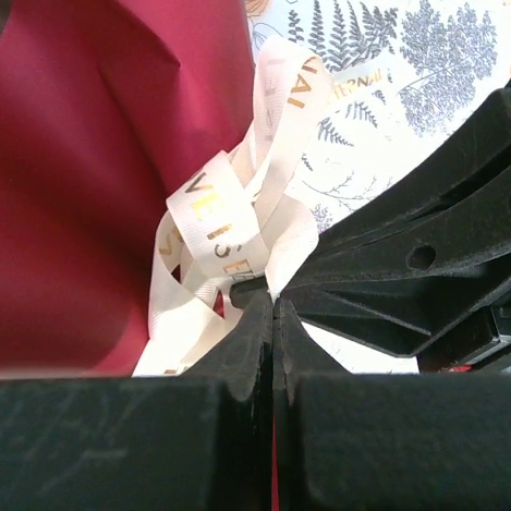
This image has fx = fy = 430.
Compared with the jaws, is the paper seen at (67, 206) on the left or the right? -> Left, no doubt.
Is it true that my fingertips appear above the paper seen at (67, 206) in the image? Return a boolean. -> False.
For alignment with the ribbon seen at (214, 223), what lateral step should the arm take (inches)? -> Something like 0.8 inches to the left.
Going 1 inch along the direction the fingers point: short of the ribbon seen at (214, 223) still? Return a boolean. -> false
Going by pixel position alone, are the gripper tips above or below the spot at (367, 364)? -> The gripper tips appear above the spot at (367, 364) in the camera image.
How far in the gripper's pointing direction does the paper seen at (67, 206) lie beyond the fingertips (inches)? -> Still 1.9 inches.
